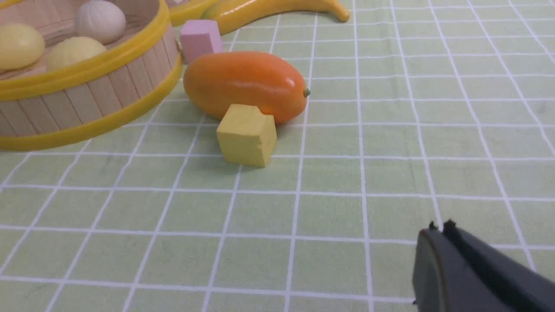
### Which of the banana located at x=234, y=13 or the yellow cube located at x=247, y=135 leaves more empty space between itself and the bottom of the image?
a) the yellow cube b) the banana
b) the banana

### If the items were listed from top to bottom as they appear in the image, would the yellow cube located at x=247, y=135 come before the banana?
a) yes b) no
b) no

